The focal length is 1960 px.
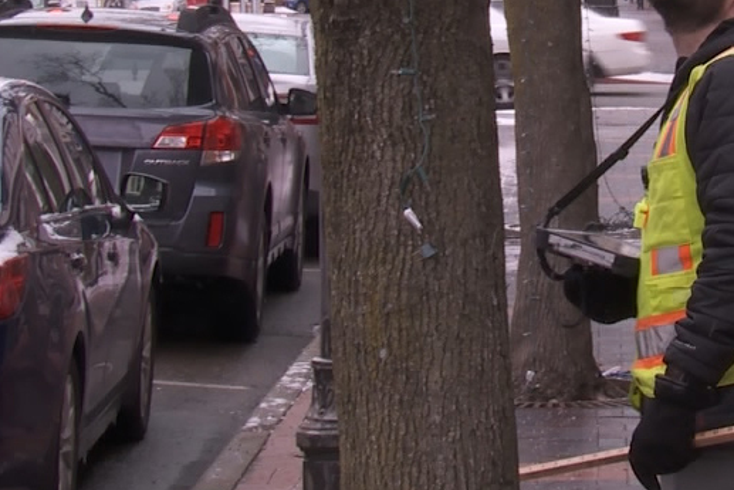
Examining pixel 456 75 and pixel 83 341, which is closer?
pixel 456 75

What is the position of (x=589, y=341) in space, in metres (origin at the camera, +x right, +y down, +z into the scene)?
(0.94, 0.41, 8.28)

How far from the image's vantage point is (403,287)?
341 centimetres

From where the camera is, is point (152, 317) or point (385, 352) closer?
point (385, 352)

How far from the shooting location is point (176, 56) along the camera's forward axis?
10254 millimetres

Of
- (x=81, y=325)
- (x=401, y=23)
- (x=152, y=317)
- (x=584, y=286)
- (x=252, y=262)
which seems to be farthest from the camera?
(x=252, y=262)

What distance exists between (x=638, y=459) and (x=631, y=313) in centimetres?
55

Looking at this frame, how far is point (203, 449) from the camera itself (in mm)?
8349

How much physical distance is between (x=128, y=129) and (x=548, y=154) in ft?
8.77

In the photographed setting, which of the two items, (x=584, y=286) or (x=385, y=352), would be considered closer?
(x=385, y=352)

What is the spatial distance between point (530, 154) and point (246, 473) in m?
1.78

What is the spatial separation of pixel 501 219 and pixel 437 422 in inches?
15.7

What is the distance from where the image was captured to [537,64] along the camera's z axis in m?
8.02

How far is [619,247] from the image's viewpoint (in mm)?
4067

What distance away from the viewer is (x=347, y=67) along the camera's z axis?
338 centimetres

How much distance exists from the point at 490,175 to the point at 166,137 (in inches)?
259

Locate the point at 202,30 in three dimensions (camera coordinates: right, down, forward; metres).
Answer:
(-0.89, -1.16, 10.61)

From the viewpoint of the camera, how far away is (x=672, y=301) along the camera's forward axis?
3749 millimetres

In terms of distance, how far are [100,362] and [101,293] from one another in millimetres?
254

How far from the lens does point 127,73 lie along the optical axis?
10196mm

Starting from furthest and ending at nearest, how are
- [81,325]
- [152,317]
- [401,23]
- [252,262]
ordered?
[252,262], [152,317], [81,325], [401,23]

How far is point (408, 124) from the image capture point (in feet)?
11.1

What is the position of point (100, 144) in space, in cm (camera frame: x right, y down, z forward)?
(-134, -51, 991)
